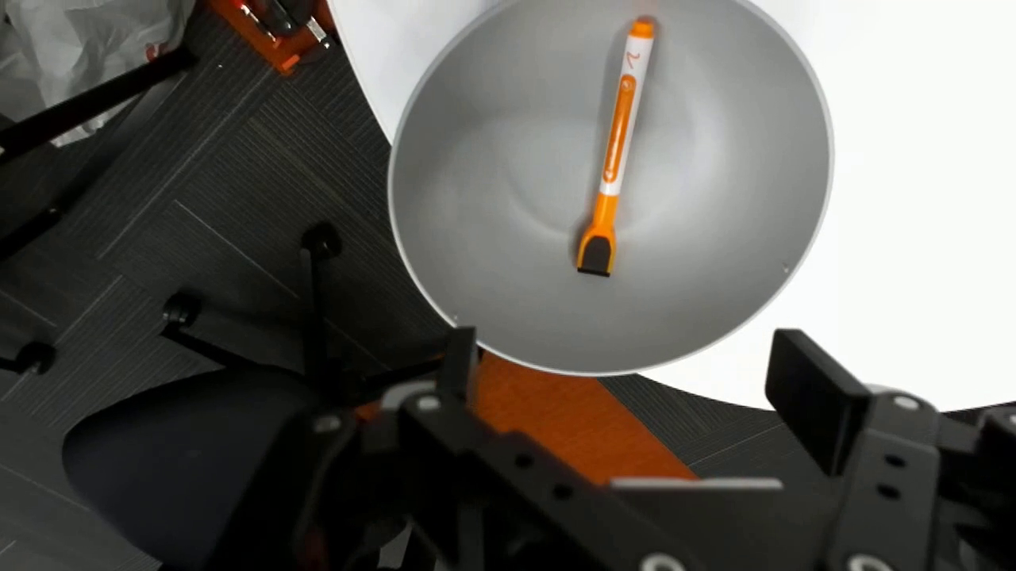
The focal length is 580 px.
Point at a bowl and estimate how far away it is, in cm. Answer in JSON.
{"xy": [492, 199], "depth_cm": 28.8}
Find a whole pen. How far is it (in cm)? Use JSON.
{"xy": [619, 143], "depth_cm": 26.7}
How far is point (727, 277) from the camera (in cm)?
27.7
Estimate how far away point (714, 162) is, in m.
0.277
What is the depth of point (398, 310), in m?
1.335
